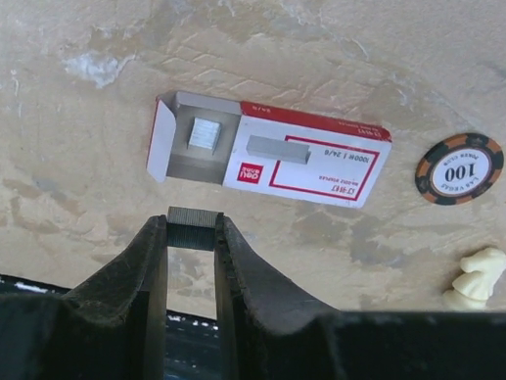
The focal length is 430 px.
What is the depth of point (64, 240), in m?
0.235
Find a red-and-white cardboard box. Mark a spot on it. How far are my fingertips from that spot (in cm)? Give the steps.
Where the fingertips would meet: pixel (190, 249), depth: about 14.8 cm
Red-and-white cardboard box: pixel (247, 146), depth: about 18.4 cm
Forward = object depth - fingertip depth = 18.4 - 14.8 = 3.6 cm
Right of the fingertips: about 2.4 cm
Down from the fingertips: about -3.8 cm
Straight-line distance = sqrt(forward^2 + right^2 + down^2) = sqrt(3.6^2 + 2.4^2 + (-3.8)^2) = 5.8 cm
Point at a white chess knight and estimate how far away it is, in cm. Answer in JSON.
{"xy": [483, 265], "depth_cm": 22.9}
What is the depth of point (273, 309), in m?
0.073
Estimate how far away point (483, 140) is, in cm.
19.4
